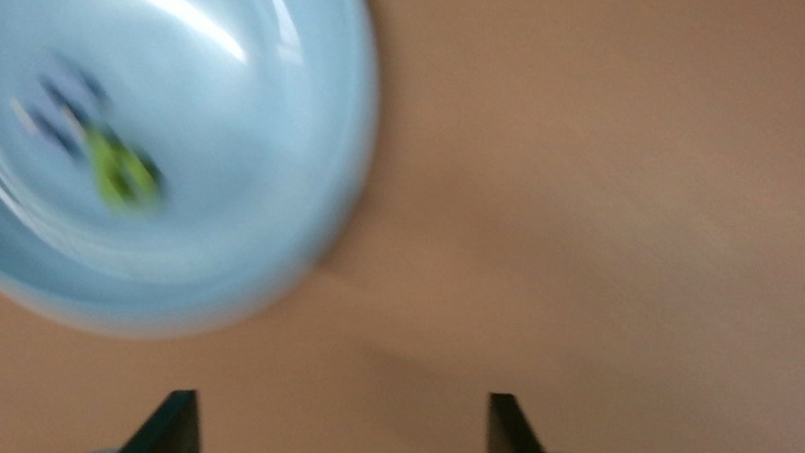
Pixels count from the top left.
If the green letter at (124, 175) were shoved to the left across the picture, would it head toward the edge or the middle?
The edge

Would a leftward sideways sweep of the gripper, in the camera's view, be the direction that could clip the green letter at (124, 175)?
Yes

Of two statements, 'the bluish letter at (61, 113) is left of the centre' and 'the bluish letter at (61, 113) is right of the centre', which is false, the second or the first?
The second

